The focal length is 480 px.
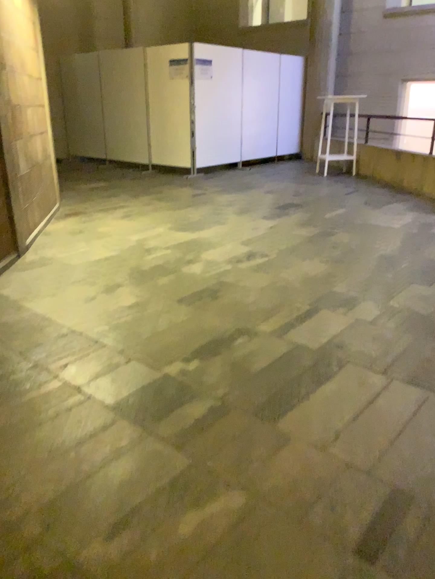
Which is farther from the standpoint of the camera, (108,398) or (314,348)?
(314,348)

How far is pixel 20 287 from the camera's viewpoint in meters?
2.93

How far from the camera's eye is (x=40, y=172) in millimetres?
4359

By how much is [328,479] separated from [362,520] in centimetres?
17

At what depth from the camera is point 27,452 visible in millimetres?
1559

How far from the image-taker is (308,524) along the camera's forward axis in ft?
4.25

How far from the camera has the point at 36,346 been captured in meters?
2.25

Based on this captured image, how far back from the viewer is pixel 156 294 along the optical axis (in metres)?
2.83

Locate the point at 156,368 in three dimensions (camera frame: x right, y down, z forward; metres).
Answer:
(-0.26, 0.37, 2.06)

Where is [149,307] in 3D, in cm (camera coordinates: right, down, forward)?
(-37, 14, 265)

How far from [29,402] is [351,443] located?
1.18m

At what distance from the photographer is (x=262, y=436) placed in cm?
164

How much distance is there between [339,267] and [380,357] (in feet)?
4.17

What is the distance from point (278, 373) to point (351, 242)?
2188 mm

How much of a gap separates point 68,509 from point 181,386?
0.68 meters

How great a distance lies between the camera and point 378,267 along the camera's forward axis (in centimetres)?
333

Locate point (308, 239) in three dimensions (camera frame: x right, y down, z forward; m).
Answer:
(0.75, -0.36, 3.96)

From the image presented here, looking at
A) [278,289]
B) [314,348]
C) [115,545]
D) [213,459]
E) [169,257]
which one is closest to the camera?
[115,545]

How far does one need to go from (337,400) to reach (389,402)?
19 cm

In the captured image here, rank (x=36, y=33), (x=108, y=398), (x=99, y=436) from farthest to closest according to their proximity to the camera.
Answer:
1. (x=36, y=33)
2. (x=108, y=398)
3. (x=99, y=436)

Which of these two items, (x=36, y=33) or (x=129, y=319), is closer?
(x=129, y=319)

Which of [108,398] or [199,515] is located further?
[108,398]

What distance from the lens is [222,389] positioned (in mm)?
1913
